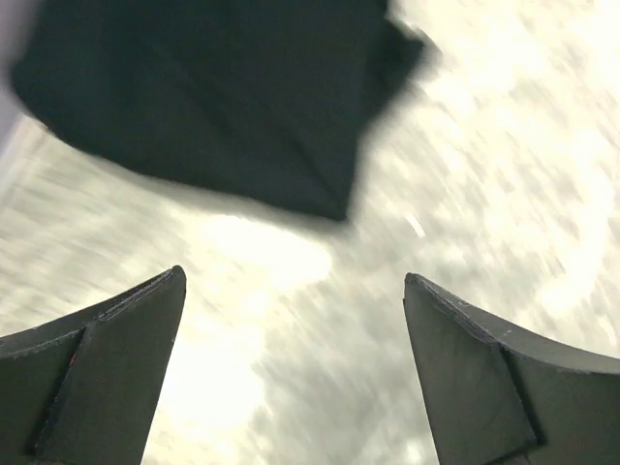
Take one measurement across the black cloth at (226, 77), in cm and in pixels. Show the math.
True size: about 27.9 cm
Edge pixels: (33, 30), (376, 115)
Apparent size = sqrt((376 - 33)^2 + (115 - 30)^2) = 353 px
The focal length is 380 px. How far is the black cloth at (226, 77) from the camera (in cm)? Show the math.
Depth = focal length * true size / apparent size = 380 * 27.9 / 353 = 30.0 cm
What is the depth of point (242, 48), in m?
0.305
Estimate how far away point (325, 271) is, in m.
0.311
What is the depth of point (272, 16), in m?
0.310
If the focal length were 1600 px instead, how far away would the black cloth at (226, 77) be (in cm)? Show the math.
Depth = focal length * true size / apparent size = 1600 * 27.9 / 353 = 126.5 cm
